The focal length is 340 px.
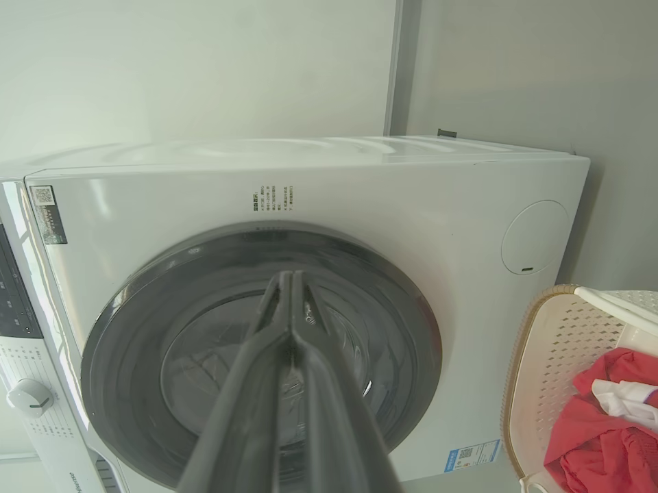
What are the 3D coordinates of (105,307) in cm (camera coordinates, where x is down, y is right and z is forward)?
(7.4, -27.1, 39.0)

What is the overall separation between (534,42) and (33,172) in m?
0.744

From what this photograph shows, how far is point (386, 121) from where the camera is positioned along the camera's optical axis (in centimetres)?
103.9

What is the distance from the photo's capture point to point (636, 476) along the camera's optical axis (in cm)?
32.5

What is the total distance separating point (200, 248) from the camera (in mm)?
377

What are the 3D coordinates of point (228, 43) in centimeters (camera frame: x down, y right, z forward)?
(-50.0, -24.8, 85.7)

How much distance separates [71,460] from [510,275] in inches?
30.21

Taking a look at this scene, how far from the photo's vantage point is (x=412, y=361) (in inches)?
18.55

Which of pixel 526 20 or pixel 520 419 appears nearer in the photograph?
pixel 520 419

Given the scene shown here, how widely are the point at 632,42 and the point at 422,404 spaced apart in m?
0.537

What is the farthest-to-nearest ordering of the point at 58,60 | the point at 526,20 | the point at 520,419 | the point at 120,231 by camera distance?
the point at 58,60 → the point at 526,20 → the point at 520,419 → the point at 120,231

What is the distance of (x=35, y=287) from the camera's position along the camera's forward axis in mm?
417

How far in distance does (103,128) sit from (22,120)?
0.641 ft

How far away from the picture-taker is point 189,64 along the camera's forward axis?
33.62 inches

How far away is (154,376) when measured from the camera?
42.6 centimetres

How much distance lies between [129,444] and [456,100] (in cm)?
92.2

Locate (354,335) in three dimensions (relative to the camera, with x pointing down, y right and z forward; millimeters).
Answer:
(124, 35, 469)

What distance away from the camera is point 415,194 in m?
0.429

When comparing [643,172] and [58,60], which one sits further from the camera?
[58,60]

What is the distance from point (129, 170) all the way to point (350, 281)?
280 millimetres

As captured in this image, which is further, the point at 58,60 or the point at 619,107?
the point at 58,60

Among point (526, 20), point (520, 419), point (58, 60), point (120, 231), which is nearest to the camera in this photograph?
point (120, 231)

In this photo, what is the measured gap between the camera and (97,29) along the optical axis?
2.575 feet
